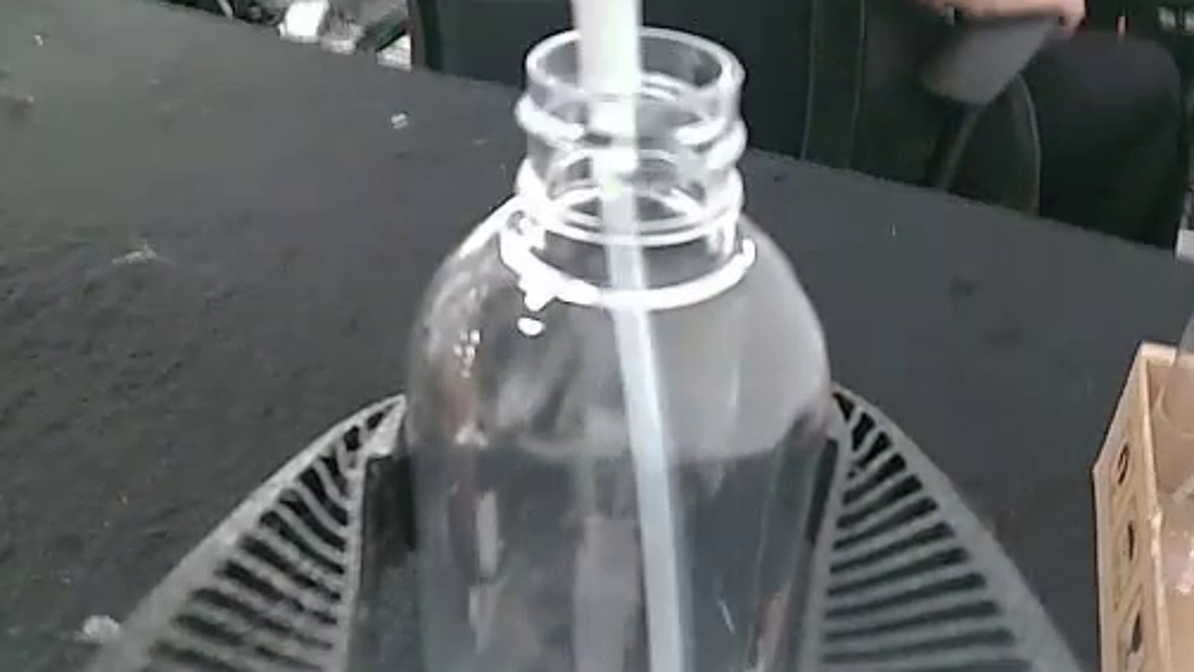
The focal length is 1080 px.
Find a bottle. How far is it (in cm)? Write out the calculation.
Location: (532, 563)
Edges: (407, 422), (832, 422)
Apparent size = 832 − 407 = 425 px
True size ≈ 4.5 cm
Distance = focal length × true size ÷ apparent size = 1080 × 4.5 ÷ 425 = 11.4 cm
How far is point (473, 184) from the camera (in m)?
0.498
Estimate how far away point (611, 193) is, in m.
0.098
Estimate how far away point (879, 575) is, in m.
0.095
